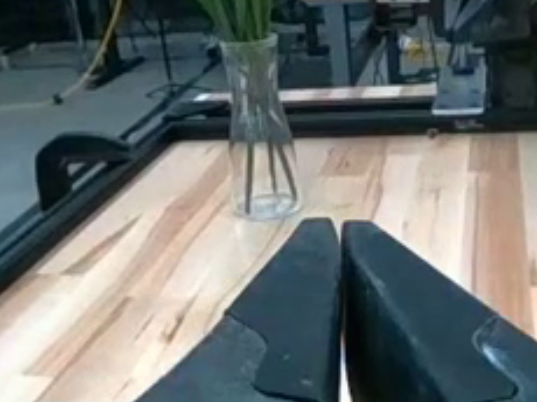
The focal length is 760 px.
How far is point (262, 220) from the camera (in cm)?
60.9
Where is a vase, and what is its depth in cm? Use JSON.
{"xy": [262, 143], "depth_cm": 61.9}
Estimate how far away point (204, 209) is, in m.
0.644
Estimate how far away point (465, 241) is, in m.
0.532
